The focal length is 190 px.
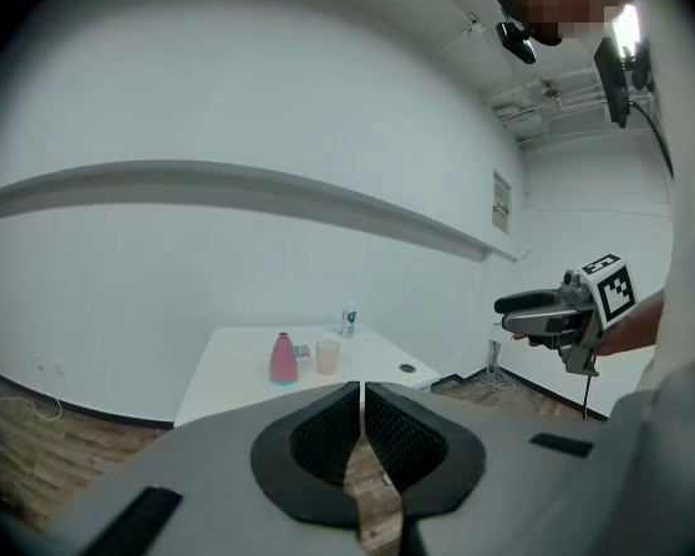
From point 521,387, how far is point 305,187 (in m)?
3.009

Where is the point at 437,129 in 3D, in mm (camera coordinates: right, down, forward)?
(626, -1100, 1084)

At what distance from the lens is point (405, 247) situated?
1.253 metres

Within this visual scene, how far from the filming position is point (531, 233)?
167.7 centimetres

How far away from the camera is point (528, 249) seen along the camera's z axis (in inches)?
67.12

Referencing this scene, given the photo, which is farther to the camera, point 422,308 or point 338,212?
point 422,308

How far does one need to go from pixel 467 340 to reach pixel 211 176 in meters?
2.504

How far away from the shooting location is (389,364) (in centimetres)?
68.3

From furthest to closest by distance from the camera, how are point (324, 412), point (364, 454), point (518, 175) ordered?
point (518, 175) → point (364, 454) → point (324, 412)

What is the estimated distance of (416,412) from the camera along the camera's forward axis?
0.065 m

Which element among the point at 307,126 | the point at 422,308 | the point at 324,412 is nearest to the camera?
the point at 324,412

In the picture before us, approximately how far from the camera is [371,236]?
114.7cm

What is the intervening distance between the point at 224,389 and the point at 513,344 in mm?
2803

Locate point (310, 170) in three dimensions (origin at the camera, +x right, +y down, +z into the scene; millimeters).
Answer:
(-177, -504, 819)

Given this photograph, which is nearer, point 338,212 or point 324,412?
point 324,412

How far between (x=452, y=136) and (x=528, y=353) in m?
2.493

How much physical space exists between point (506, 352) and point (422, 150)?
2.481 metres

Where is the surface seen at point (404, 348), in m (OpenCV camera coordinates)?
(0.441, 0.554, 1.368)

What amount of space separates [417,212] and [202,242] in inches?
46.99

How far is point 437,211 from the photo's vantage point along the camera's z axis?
45.37 inches

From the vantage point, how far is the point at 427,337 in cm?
145.9

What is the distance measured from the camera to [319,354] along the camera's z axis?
57.6 cm
